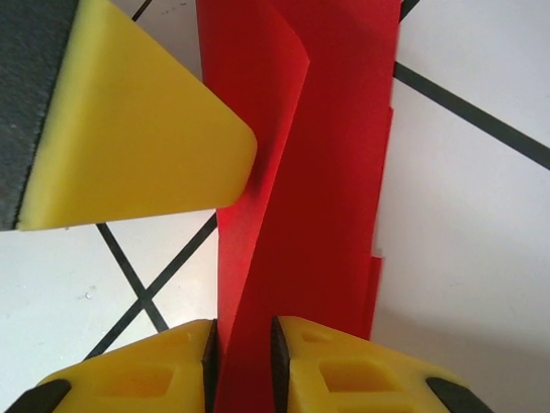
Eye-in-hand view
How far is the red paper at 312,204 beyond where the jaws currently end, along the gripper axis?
About 2.3 cm, forward only.

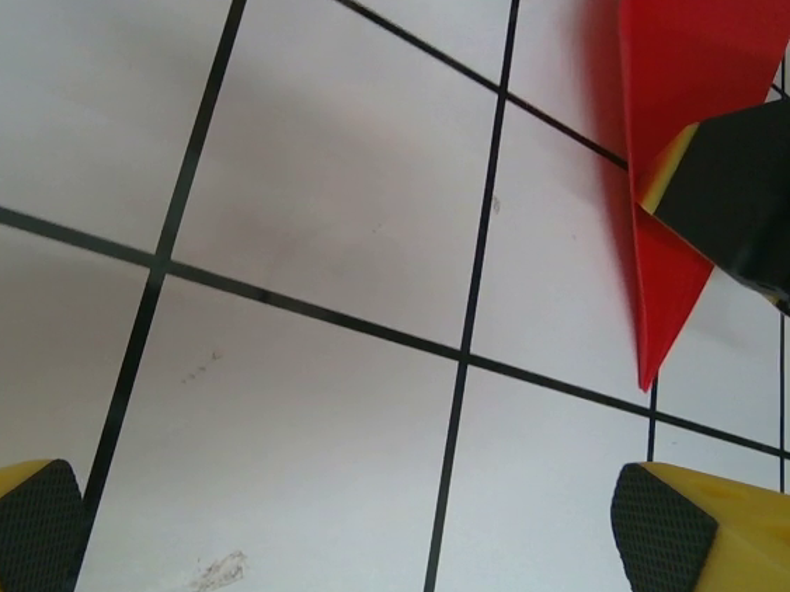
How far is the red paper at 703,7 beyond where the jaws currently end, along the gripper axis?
About 22.0 cm, forward only.

